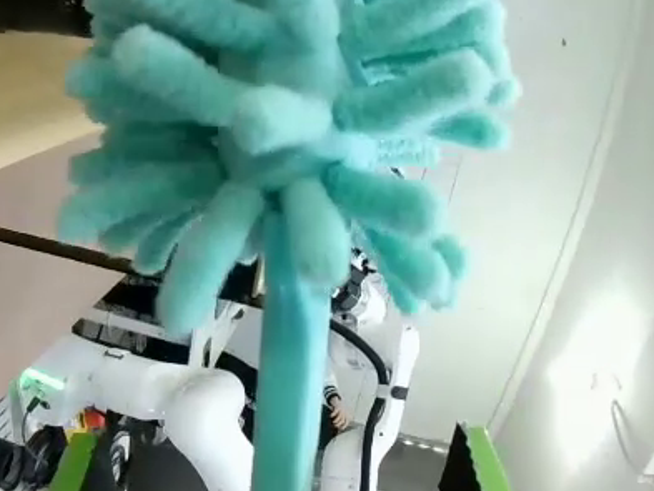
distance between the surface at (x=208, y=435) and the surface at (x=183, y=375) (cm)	13.2
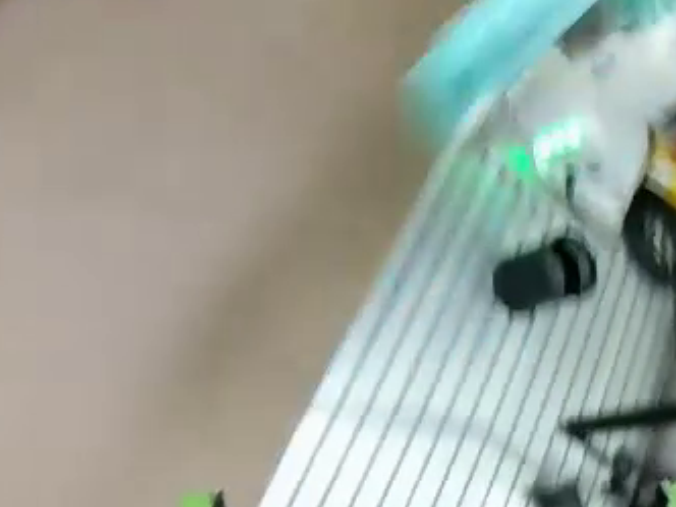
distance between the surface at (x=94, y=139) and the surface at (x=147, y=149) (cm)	4.4
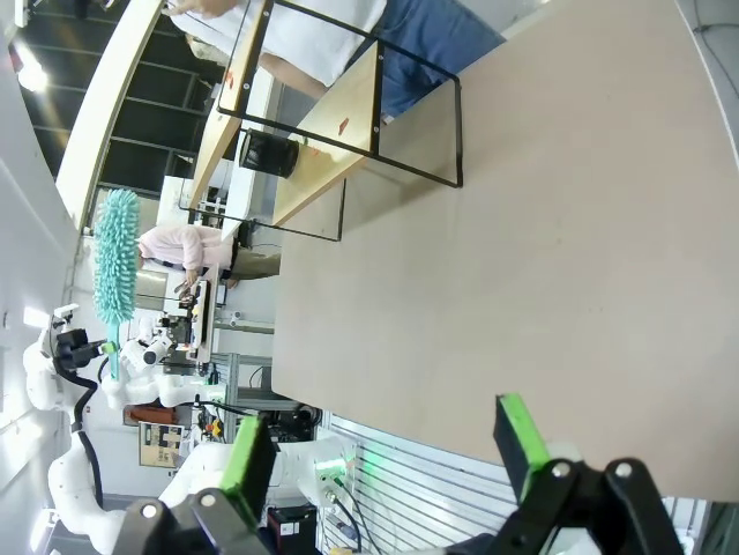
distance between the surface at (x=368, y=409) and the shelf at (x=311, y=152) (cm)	47.8
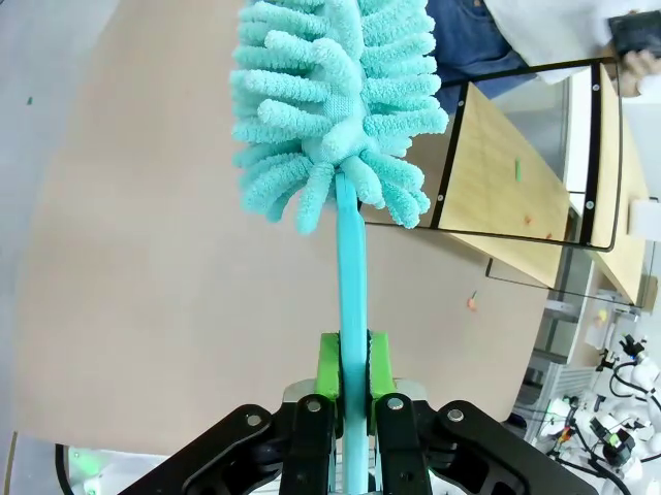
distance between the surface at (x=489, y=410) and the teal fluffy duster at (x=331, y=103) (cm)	100.8
